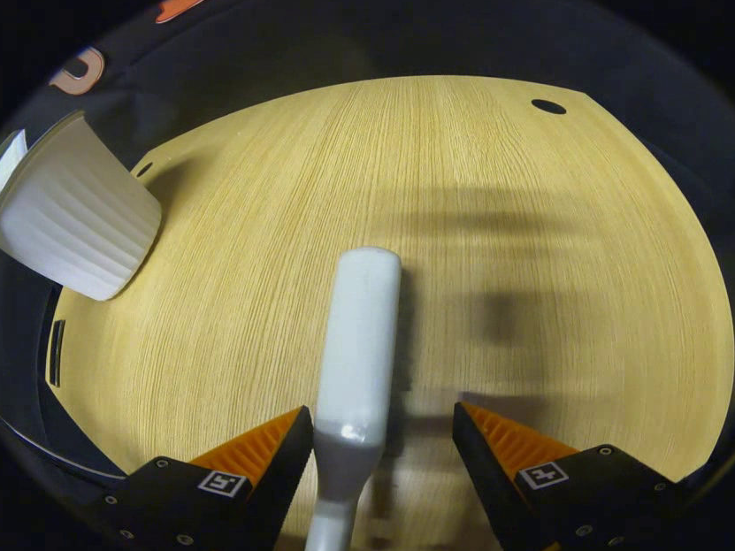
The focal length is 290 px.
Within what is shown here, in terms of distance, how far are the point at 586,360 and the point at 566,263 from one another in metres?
0.075

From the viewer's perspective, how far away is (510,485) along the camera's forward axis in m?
0.061

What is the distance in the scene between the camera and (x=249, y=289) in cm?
20.8

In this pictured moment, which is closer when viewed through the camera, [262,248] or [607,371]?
[607,371]

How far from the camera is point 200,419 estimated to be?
0.540ft

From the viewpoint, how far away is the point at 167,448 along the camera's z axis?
0.506 ft

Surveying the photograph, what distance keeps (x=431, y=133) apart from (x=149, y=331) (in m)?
0.348

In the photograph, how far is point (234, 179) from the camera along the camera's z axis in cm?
28.7

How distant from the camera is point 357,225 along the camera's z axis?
8.44 inches

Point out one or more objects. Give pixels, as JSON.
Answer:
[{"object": "broom", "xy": [355, 356]}]

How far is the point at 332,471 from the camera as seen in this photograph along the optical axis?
0.108 meters

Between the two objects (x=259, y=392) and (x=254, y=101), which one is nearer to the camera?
(x=259, y=392)

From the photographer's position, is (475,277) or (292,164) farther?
(292,164)

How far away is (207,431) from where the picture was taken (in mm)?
159

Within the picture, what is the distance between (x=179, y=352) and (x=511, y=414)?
0.816 ft

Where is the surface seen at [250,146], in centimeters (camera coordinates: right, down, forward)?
(-14.6, -19.4, 32.1)

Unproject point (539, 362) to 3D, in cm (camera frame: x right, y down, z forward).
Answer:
(10.1, 5.4, 14.2)

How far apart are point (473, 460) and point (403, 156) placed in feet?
0.853
